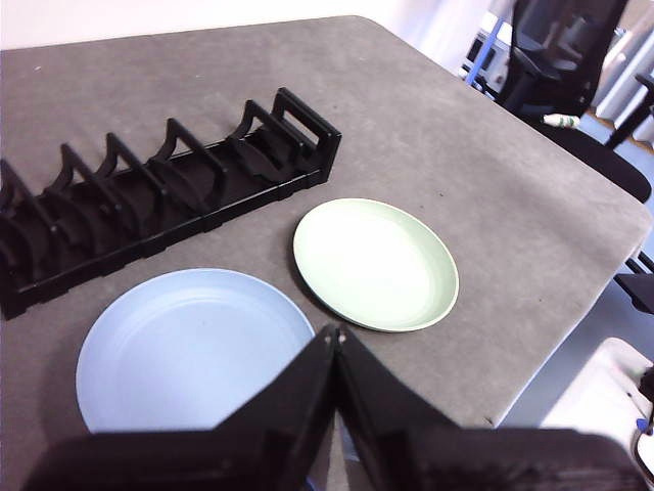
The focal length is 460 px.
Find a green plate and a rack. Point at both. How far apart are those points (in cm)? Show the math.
Green plate: at (378, 266), depth ≈ 56.0 cm
Rack: at (271, 161), depth ≈ 61.6 cm
Gap in the image plane ≈ 19.4 cm
Depth gap = 61.6 - 56.0 = 5.6 cm
Straight-line distance = sqrt(gap in the image plane^2 + depth gap^2) = sqrt(19.4^2 + 5.6^2) = 20.2 cm
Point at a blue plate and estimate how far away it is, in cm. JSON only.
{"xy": [182, 350], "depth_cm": 42.5}
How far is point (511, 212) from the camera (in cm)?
71.7
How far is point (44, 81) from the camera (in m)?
0.63
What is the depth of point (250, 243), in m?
0.53
